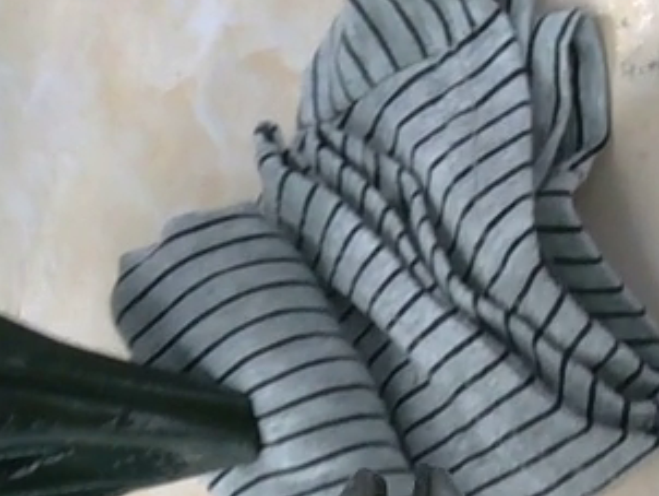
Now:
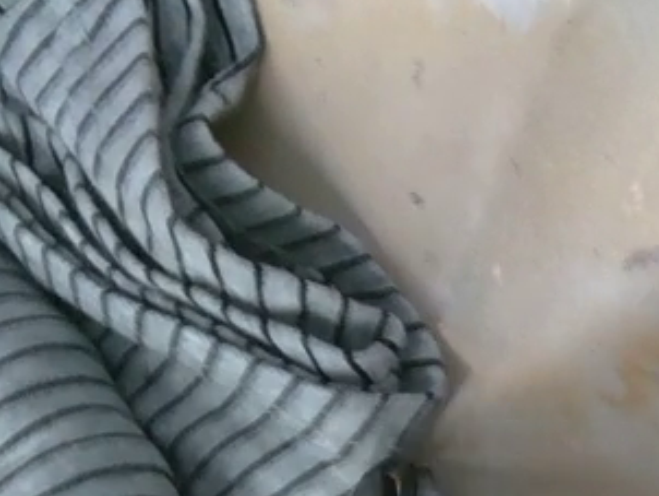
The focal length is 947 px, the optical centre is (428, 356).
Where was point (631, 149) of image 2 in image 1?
out of view
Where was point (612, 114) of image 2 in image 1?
out of view
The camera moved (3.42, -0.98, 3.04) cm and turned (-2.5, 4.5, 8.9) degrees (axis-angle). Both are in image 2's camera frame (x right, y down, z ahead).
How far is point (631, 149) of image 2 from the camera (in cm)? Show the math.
Same point in image 1: out of view, so can't triangulate
Depth: about 11.9 cm
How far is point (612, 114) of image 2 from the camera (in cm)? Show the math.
Same point in image 1: out of view, so can't triangulate
Depth: about 11.9 cm
